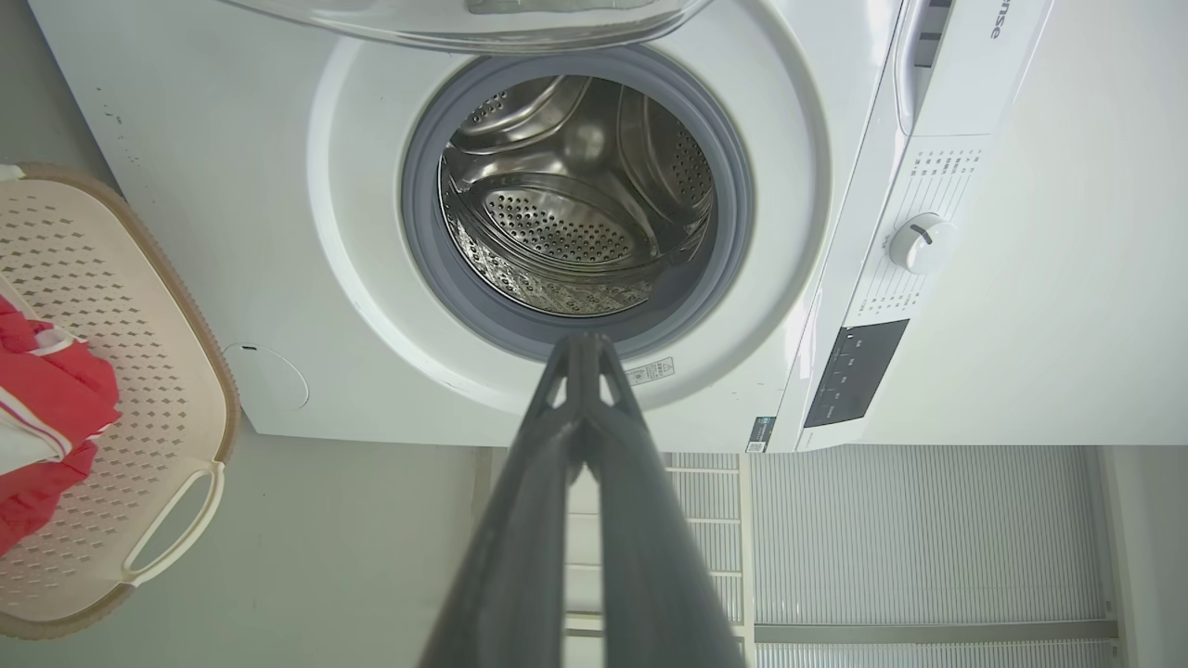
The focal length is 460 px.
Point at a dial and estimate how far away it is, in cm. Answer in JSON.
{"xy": [925, 239], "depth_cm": 42.2}
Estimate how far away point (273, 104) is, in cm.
38.9
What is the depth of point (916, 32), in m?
0.339
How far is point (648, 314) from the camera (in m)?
0.532
